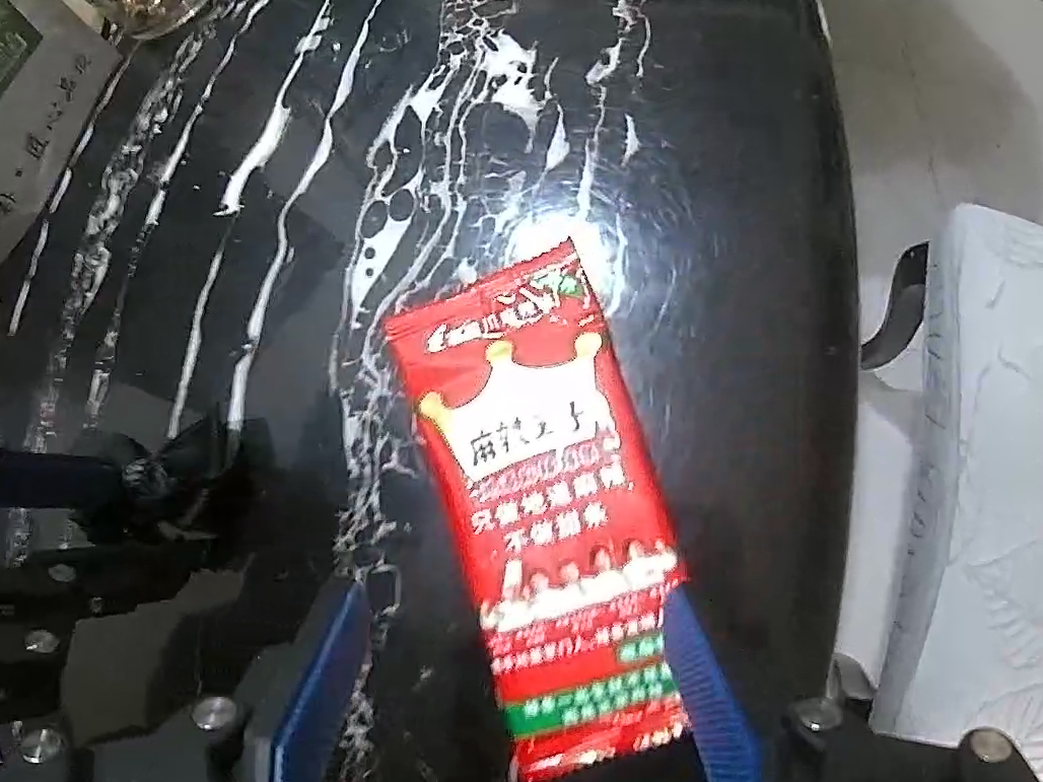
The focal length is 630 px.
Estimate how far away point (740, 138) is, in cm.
17.9
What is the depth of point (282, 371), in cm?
20.3
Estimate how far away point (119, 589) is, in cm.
14.5
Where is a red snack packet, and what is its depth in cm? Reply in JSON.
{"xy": [549, 495], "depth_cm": 15.9}
